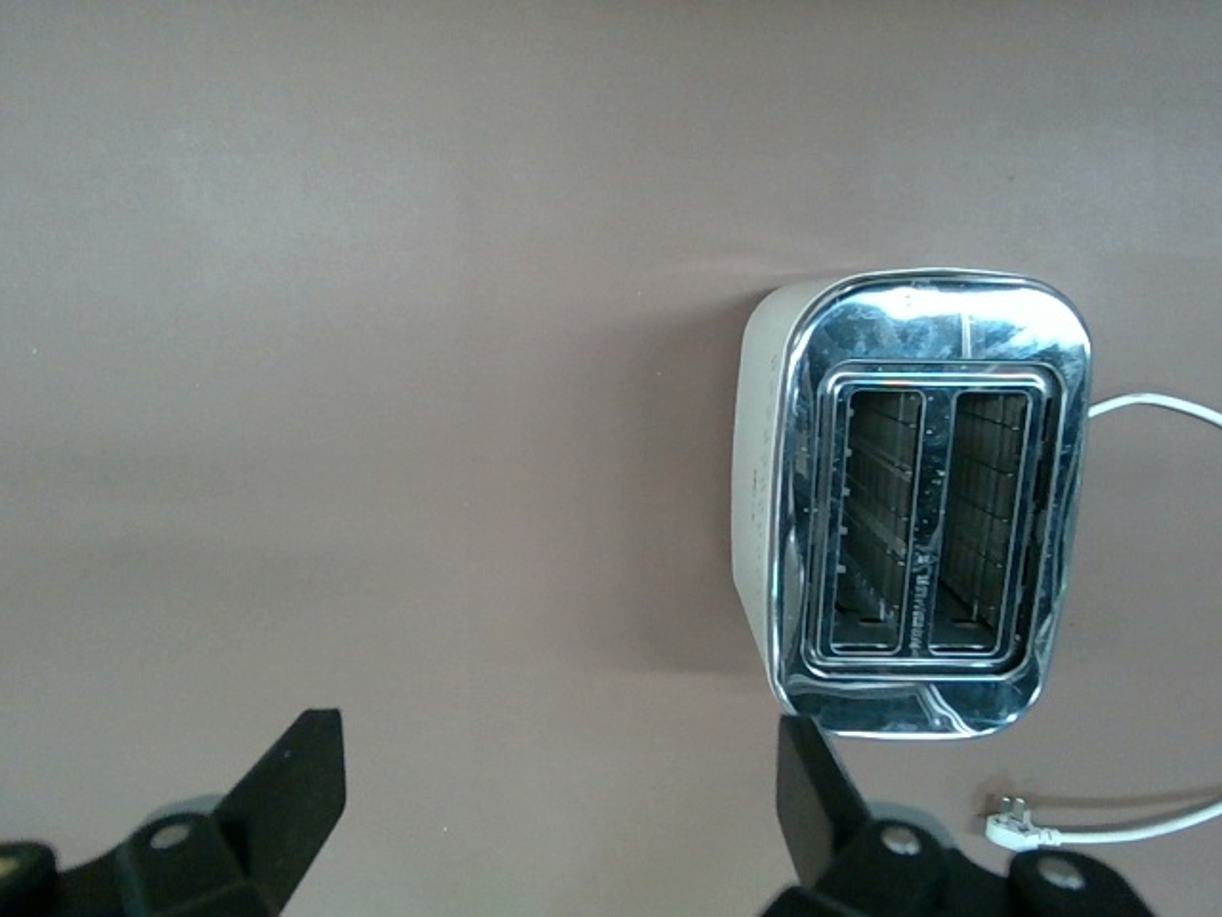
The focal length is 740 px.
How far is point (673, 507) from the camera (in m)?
0.559
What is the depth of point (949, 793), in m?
0.603
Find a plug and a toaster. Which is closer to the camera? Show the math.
Plug: at (1022, 826), depth ≈ 59.3 cm
Toaster: at (927, 516), depth ≈ 37.5 cm
Comparison: 37.5 < 59.3
Closer to the camera: toaster
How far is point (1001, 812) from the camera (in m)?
0.602
